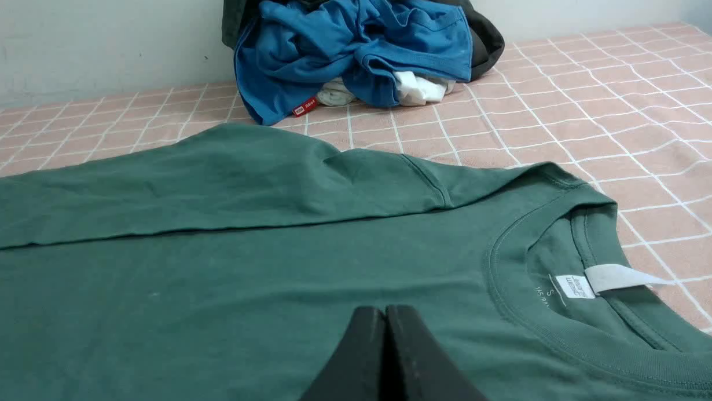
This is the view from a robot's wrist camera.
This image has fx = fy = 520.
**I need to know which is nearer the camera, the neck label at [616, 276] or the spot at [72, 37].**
the neck label at [616, 276]

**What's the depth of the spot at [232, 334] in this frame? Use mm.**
Its depth is about 336 millimetres.

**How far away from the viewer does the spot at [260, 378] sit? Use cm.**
Roughly 30 centimetres.

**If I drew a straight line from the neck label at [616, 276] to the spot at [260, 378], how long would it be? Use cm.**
Just about 23 centimetres.

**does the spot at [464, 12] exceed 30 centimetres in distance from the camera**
Yes

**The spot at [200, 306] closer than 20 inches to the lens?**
Yes

